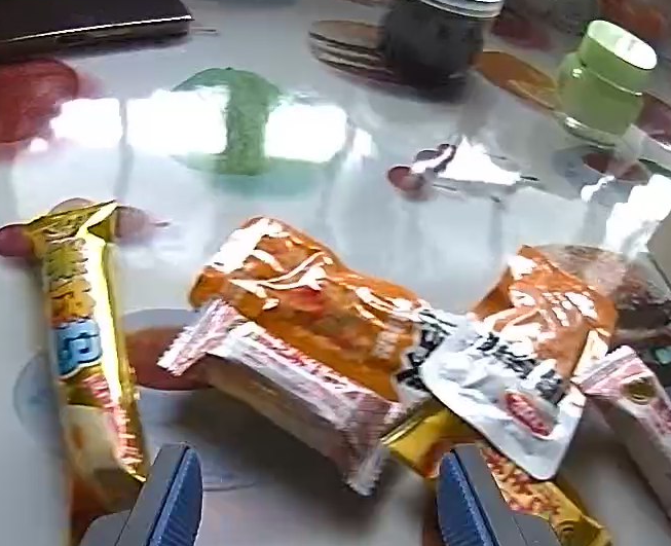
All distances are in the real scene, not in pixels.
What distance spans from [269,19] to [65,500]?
0.324 m

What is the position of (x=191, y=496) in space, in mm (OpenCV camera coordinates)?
(-27, 42, 112)

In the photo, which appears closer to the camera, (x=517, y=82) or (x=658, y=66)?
(x=517, y=82)

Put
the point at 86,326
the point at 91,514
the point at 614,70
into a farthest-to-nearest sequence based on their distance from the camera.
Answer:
the point at 614,70
the point at 86,326
the point at 91,514

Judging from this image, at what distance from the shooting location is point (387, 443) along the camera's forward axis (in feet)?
0.614

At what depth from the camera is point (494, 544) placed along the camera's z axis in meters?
0.088

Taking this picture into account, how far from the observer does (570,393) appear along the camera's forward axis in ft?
0.695

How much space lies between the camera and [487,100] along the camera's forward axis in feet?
1.232

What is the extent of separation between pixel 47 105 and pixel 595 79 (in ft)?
1.016

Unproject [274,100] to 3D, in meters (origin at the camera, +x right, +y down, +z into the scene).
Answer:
(-0.031, -0.090, 0.319)

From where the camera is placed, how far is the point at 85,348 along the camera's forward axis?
17.1 centimetres

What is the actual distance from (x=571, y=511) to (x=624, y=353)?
3.16 inches

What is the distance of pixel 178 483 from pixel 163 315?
0.115 metres

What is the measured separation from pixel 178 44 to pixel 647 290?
0.286 metres

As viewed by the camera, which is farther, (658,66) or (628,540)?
(658,66)

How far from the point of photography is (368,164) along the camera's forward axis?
0.298 meters

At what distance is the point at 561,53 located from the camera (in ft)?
1.541

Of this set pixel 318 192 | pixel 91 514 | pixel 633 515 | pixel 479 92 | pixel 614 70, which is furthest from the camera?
pixel 479 92

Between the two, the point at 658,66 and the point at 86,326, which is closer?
the point at 86,326

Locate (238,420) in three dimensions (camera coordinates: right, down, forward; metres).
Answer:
(-0.030, 0.046, 0.193)

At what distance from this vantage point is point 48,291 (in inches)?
7.37

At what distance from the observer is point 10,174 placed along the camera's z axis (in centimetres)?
24.3

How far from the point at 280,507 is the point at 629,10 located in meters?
0.540
